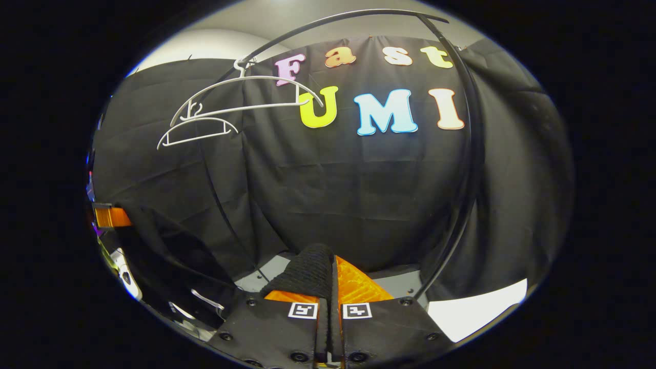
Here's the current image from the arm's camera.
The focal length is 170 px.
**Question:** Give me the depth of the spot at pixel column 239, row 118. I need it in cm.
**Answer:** 102.4

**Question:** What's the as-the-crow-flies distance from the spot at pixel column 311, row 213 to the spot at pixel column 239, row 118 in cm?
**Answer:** 98.9

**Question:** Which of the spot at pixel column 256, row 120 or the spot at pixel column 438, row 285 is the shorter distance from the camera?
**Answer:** spot at pixel column 438, row 285

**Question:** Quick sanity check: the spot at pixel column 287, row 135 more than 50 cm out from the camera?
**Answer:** yes

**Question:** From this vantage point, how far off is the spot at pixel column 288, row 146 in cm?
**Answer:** 104.3

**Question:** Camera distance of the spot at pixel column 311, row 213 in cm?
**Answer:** 107.1

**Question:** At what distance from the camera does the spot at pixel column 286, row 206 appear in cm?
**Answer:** 113.7

